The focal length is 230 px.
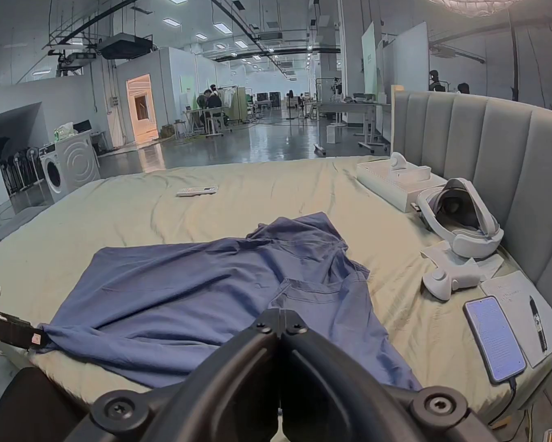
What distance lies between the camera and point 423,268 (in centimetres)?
39.4

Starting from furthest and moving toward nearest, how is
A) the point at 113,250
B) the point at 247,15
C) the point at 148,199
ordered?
1. the point at 247,15
2. the point at 148,199
3. the point at 113,250

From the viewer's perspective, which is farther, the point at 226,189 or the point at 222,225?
the point at 226,189

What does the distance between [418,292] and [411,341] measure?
0.11 metres

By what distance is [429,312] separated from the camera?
31.0 centimetres

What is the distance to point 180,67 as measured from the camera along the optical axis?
5684mm

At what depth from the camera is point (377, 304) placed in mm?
343

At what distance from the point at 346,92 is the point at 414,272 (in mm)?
5941

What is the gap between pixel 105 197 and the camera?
91.7 cm

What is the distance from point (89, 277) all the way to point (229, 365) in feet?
1.85

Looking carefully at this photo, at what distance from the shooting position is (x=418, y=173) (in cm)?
65.2

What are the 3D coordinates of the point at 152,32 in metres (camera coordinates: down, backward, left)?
(-5.877, -5.000, 3.894)

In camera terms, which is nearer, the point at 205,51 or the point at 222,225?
the point at 222,225

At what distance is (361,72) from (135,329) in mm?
6293

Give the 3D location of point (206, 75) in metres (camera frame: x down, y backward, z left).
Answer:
(-4.555, -6.140, 2.197)

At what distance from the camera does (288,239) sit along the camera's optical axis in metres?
0.50

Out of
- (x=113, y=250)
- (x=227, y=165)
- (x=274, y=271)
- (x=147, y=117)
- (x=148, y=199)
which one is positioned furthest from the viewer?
(x=147, y=117)

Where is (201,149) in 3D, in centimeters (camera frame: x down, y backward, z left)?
(-137.3, -421.8, 144.1)

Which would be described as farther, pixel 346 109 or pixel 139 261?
pixel 346 109

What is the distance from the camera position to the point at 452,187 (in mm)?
481

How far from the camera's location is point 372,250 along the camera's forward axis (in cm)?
46.6

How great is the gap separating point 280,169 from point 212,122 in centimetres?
537.5

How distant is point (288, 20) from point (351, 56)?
2.63 metres
